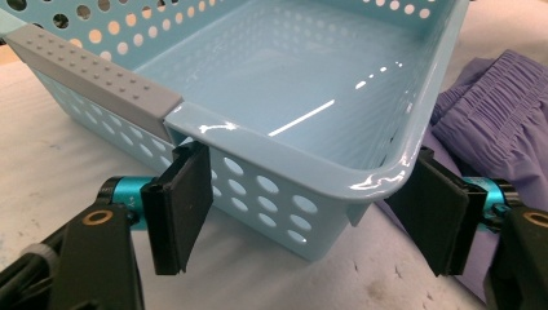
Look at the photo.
which is nearer, point (456, 96) or point (202, 291)
Answer:
Point (202, 291)
Which has the larger depth value, point (390, 65) or point (337, 124)?
Answer:
Point (390, 65)
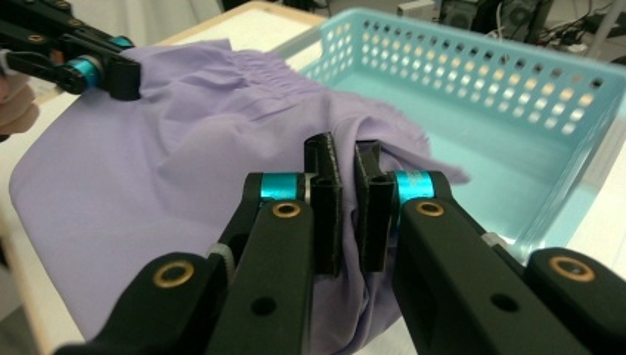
which is nearer, point (622, 127) or point (316, 200)
Answer:
Point (316, 200)
Which has the larger depth value, point (389, 215) or point (195, 232)?
Answer:
Point (195, 232)
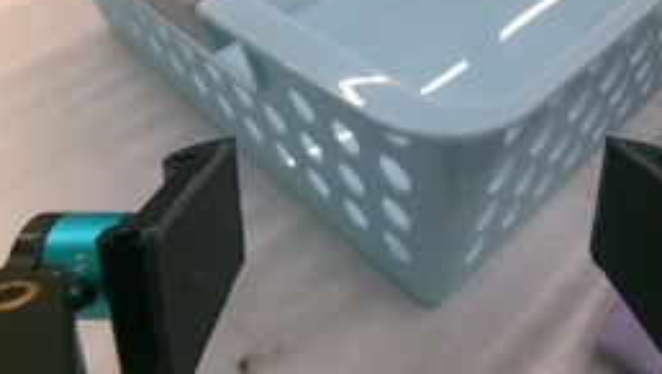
which is nearer, point (291, 226) or point (422, 39)
Answer:
Point (291, 226)
Which has the larger depth value, point (139, 42) or point (57, 298)?
Answer:
Point (139, 42)
